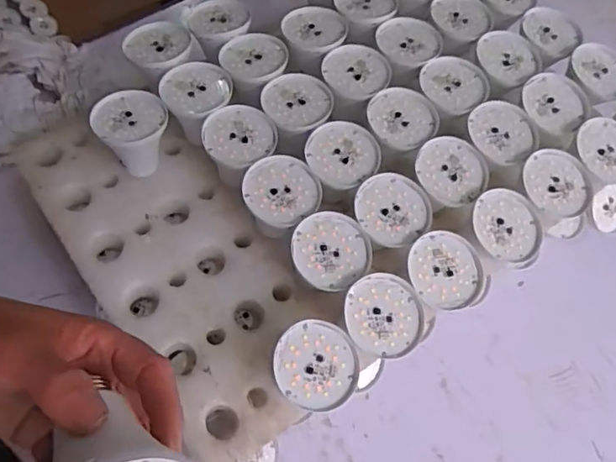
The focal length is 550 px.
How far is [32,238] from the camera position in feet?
2.00

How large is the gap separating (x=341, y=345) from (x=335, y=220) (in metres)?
0.10

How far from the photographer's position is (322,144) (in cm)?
49.5

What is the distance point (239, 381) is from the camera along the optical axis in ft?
1.47

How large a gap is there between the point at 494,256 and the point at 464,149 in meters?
0.10

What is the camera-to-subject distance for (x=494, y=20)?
59.0 centimetres

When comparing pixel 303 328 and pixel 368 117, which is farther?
pixel 368 117

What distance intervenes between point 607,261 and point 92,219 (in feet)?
1.93

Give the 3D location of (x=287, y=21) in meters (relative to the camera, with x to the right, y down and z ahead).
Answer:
(-0.021, -0.213, 0.563)

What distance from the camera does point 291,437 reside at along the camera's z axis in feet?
1.81

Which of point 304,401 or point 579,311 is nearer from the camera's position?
point 304,401

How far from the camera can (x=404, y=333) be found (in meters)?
0.43

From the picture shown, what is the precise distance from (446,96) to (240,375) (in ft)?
1.05

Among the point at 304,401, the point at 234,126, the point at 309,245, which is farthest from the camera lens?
the point at 234,126

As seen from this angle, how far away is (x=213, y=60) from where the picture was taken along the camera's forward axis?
53.4cm

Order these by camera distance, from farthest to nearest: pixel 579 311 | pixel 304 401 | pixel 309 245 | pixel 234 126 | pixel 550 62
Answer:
1. pixel 579 311
2. pixel 550 62
3. pixel 234 126
4. pixel 309 245
5. pixel 304 401

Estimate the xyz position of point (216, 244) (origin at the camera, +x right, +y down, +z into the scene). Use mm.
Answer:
(-84, 12, 502)

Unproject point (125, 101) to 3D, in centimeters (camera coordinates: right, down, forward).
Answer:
(-16.3, -11.6, 48.7)

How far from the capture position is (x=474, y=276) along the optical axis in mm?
466

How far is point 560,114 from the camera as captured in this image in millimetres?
541

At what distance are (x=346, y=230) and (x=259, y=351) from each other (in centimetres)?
12.5

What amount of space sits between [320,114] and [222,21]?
15.0 cm

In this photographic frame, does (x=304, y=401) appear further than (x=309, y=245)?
No
